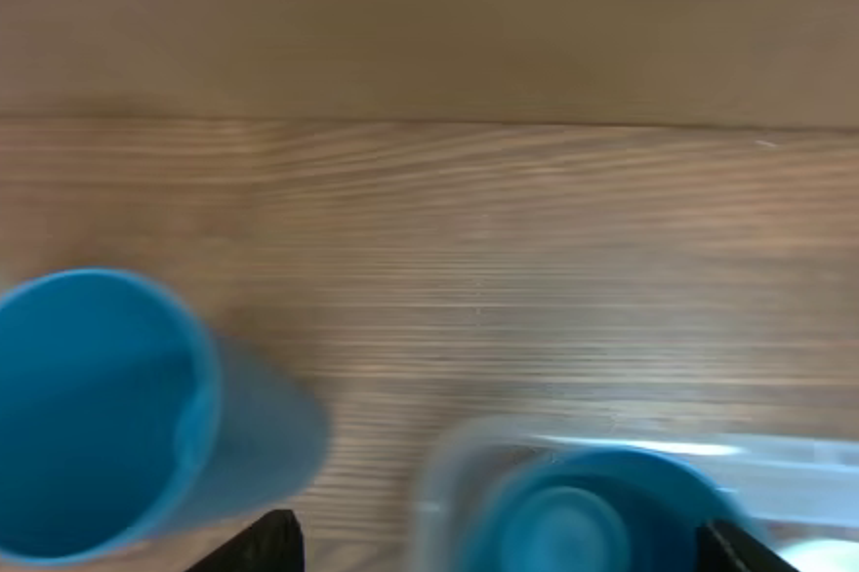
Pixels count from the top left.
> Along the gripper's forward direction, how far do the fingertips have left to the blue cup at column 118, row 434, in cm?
~14.8 cm
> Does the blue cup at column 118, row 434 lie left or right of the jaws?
left
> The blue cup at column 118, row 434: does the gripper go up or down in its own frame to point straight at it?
down
